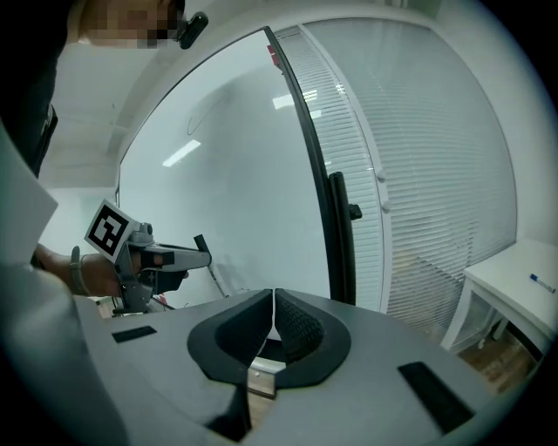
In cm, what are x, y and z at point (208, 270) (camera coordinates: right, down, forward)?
(-15.8, 10.8, 27.4)

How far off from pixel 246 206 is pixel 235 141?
5.09 inches

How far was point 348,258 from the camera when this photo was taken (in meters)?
0.173

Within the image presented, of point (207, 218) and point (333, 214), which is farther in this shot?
point (207, 218)

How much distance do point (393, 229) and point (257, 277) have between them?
49.1cm

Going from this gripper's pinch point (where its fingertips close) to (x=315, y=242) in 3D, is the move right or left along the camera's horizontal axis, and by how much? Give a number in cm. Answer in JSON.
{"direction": "right", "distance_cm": 6.4}

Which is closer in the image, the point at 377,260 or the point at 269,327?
the point at 269,327

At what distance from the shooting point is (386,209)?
389mm

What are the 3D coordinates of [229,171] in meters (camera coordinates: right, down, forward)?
(-0.091, -0.100, 0.232)

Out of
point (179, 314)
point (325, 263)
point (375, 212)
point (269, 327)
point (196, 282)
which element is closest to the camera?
point (179, 314)

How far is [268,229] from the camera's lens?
0.712 feet

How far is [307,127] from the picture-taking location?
17.8cm

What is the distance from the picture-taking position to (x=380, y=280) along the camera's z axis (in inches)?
16.25

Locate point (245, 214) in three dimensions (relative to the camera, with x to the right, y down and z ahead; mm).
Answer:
(-57, -16, 229)

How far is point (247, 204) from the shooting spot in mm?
226

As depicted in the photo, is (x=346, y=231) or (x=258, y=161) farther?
(x=258, y=161)

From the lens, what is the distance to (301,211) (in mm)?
198

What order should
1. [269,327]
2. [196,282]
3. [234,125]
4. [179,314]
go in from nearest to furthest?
[179,314] → [269,327] → [234,125] → [196,282]

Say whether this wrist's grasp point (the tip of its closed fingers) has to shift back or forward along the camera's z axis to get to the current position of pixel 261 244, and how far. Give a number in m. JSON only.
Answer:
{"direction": "forward", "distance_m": 0.117}

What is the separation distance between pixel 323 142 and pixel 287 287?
1.653 feet

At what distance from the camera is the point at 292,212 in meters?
0.202

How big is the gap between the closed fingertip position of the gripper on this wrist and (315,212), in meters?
0.127

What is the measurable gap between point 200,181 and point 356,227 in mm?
500

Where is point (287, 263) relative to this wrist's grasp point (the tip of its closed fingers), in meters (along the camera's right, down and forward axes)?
(0.023, 0.013, 0.106)

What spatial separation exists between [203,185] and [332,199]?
0.838 ft

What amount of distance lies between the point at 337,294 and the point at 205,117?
0.467 meters

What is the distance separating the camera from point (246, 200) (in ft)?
0.742
